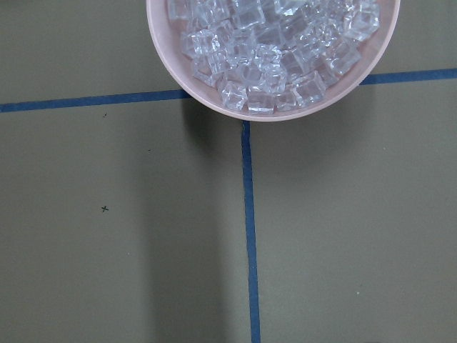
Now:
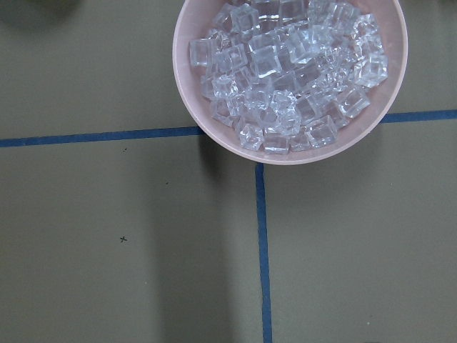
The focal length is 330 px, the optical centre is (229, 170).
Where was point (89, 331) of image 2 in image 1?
[72, 302]
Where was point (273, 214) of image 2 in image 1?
[260, 181]
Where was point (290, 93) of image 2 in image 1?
[275, 47]
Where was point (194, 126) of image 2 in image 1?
[177, 89]
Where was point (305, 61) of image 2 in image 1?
[291, 12]
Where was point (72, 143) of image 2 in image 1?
[50, 109]
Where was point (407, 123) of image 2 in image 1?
[401, 83]
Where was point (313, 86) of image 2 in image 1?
[300, 38]
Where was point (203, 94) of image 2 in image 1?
[184, 52]
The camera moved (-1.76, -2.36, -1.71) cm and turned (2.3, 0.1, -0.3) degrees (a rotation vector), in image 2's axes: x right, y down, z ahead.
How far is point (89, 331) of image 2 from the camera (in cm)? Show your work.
Same point in image 1: (72, 302)
Lens distortion: small
Without the rotation = (72, 302) rotated by (-2.3, -0.1, 0.3) degrees = (68, 317)
Shift in x = 68 - 89 = -21 px
Pixels from centre = 68 - 229 = -161 px
Depth = (focal length · move right - pixels from centre · move ahead) / shift = (330 · (-1.76) - (-161) · (-1.71)) / (-21) = (-580.8 - 275.31) / (-21) = -856.11 / (-21) = 40.8 cm
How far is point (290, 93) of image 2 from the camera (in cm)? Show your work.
Same point in image 1: (275, 47)
Lens distortion: small
Without the rotation = (275, 47) rotated by (-2.3, -0.1, 0.3) degrees = (274, 62)
Shift in y = 62 - 93 = -31 px
Pixels from centre = 62 - 170 = -108 px
Depth = (focal length · move down - pixels from centre · move ahead) / shift = (330 · (-2.36) - (-108) · (-1.71)) / (-31) = (-778.8 - 184.68) / (-31) = -963.48 / (-31) = 31.1 cm
